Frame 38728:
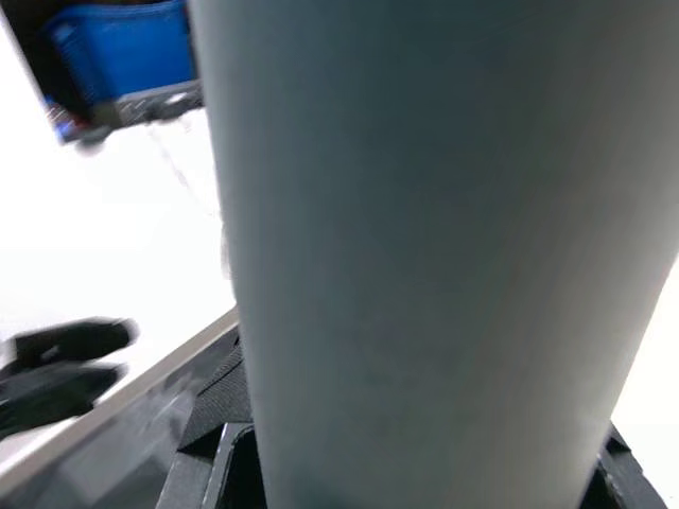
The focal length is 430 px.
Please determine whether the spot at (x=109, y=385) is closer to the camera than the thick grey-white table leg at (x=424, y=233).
Nope.

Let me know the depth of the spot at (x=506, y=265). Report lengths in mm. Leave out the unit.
44

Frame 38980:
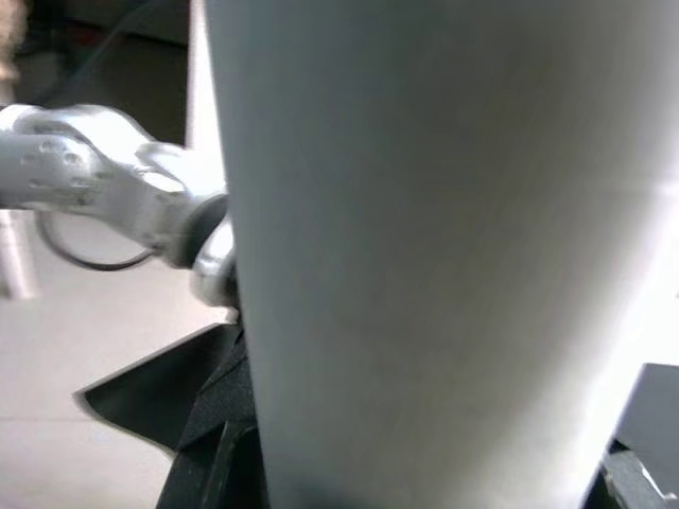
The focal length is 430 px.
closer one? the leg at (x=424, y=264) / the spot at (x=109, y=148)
leg at (x=424, y=264)

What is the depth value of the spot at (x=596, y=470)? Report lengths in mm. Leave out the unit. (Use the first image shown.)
64

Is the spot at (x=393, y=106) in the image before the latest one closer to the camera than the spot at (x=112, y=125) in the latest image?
Yep.

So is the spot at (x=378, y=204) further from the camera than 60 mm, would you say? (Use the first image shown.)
Nope.

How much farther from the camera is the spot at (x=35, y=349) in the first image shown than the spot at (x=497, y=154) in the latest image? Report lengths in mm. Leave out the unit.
255

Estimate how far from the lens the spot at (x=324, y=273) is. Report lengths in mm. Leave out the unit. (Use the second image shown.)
50

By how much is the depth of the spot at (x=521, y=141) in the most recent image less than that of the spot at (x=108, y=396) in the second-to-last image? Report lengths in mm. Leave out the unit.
240

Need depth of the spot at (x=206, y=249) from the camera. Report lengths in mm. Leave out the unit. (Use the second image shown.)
235

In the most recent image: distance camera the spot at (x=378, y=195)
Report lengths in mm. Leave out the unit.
45

